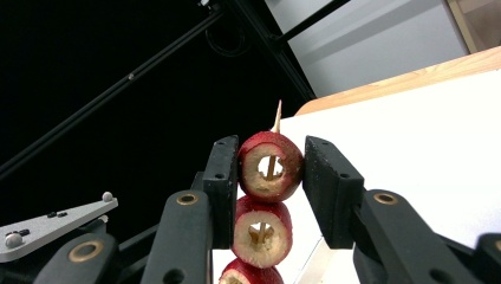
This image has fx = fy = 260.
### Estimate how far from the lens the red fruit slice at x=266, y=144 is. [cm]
8.5 centimetres.

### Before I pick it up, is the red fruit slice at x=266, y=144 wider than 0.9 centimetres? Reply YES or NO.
YES.

